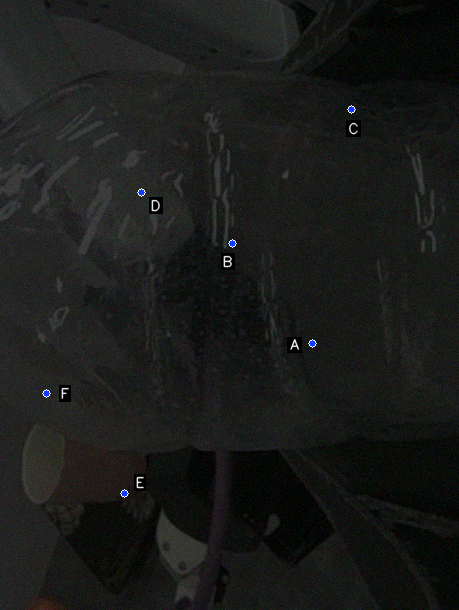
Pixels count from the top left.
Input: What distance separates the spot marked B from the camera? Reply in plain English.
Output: Seen from the camera, the spot marked B lies at a depth of 0.093 m.
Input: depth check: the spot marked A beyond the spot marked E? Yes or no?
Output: No
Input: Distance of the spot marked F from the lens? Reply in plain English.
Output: The depth of the spot marked F is 0.101 m.
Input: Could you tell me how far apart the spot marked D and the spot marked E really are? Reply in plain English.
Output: The 3D distance between the spot marked D and the spot marked E comes to 0.734 m.
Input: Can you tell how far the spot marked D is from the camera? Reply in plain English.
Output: The distance between the lens and the spot marked D is 0.091 m.
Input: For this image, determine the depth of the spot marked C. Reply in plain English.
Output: The spot marked C lies at roughly 0.104 m from the camera.
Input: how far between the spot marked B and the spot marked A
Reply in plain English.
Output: From the spot marked B to the spot marked A it is 0.017 m.
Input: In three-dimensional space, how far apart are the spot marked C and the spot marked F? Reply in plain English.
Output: The spot marked F lies at a distance from the spot marked C of about 0.058 m.
